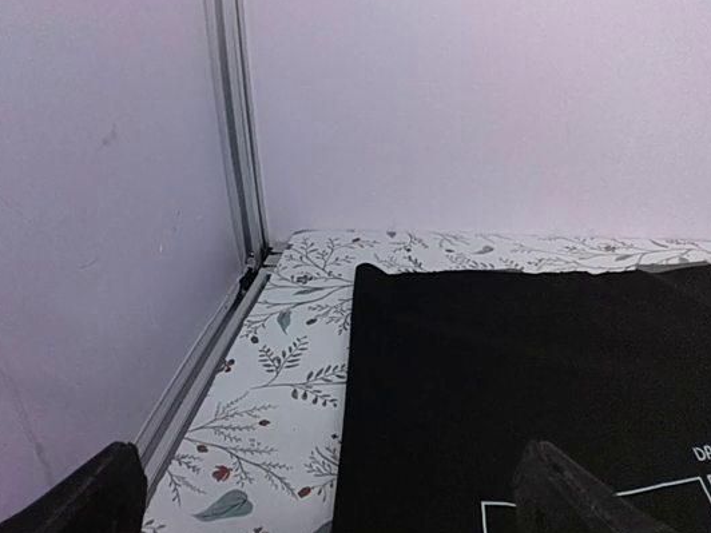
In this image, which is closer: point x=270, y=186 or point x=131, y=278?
point x=131, y=278

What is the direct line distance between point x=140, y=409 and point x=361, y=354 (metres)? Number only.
0.179

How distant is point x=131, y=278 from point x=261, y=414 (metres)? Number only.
0.139

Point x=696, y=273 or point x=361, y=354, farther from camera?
point x=696, y=273

